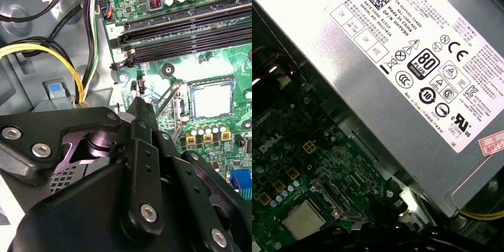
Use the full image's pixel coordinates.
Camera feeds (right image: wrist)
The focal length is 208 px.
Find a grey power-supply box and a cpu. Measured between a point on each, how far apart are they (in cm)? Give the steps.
Grey power-supply box: at (411, 89), depth ≈ 8.3 cm
Cpu: at (303, 220), depth ≈ 20.5 cm
Offset across the image ≈ 13.5 cm
Depth offset = 20.5 − 8.3 = 12.2 cm
Total distance = √(offset across the image² + depth offset²) = √(13.5² + 12.2²) = 18.2 cm
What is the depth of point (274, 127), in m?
0.219
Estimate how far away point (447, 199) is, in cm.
7.9
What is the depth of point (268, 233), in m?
0.208
